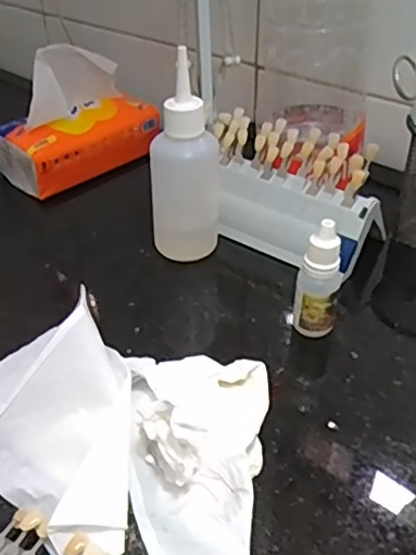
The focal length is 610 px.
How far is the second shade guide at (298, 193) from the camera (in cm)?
44.4
